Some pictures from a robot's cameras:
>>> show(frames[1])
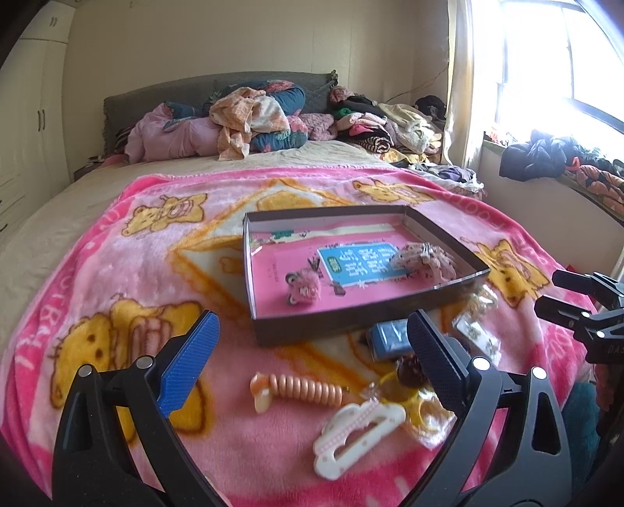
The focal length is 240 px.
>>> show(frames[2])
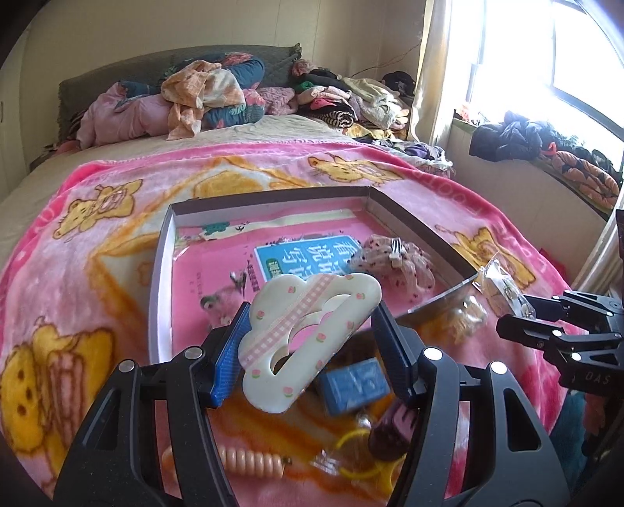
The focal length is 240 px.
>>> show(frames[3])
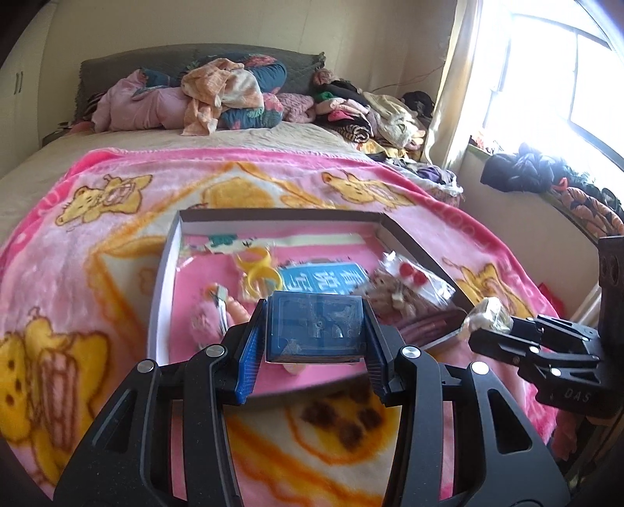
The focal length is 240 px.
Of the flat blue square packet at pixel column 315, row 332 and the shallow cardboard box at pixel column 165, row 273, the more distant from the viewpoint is the shallow cardboard box.
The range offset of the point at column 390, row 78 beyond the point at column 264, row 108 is 101.6 centimetres.
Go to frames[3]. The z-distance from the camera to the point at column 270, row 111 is 102.9 centimetres.
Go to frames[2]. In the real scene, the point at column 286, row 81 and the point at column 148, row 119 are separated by 125.7 centimetres, point to point.
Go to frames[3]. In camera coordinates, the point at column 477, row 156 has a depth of 143.4 centimetres.
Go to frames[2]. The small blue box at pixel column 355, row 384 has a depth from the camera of 13.5 centimetres.
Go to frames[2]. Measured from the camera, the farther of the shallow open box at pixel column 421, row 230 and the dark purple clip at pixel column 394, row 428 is the shallow open box.
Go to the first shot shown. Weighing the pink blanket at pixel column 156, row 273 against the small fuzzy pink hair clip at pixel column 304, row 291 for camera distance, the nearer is the small fuzzy pink hair clip.
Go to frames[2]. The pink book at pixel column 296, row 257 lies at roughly 25.7 centimetres from the camera.
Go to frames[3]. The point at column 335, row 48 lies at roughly 169.6 centimetres from the camera.
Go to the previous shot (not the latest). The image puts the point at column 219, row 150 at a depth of 57.2 centimetres.
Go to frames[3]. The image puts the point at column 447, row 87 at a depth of 132.5 centimetres.
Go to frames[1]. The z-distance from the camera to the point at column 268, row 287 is 27.6 centimetres.
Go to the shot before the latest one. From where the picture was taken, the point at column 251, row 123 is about 109.0 centimetres away.
